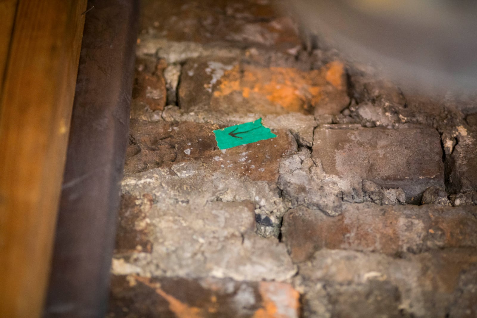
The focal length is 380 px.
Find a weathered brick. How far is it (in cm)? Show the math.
Pixel: (260, 87)
Opposite edges: (180, 84), (345, 91)
Apparent size = √((345 - 180)² + (91 - 84)²) = 165 px
Actual size ≈ 20.4 cm
Distance = focal length · actual size / apparent size = 380 · 20.4 / 165 = 47.0 cm
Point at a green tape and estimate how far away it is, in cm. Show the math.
Pixel: (242, 134)
Opposite edges: (215, 139), (269, 129)
Apparent size = √((269 - 215)² + (139 - 129)²) = 55 px
Actual size ≈ 6.3 cm
Distance = focal length · actual size / apparent size = 380 · 6.3 / 55 = 43.5 cm
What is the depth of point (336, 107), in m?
0.47
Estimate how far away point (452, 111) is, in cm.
45.7
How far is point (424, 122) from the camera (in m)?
0.45
